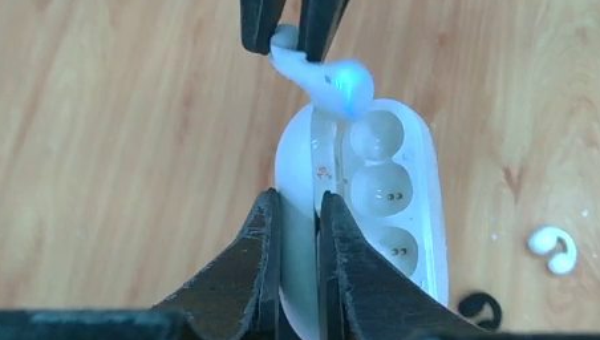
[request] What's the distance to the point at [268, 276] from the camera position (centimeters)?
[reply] 9.5 cm
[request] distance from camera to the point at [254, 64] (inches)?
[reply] 17.0 in
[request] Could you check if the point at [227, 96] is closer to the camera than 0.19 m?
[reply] no
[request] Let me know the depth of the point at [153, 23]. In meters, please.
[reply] 0.471 m
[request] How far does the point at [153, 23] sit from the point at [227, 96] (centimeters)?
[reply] 10.2 cm
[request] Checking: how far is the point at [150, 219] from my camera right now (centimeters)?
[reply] 42.1 cm
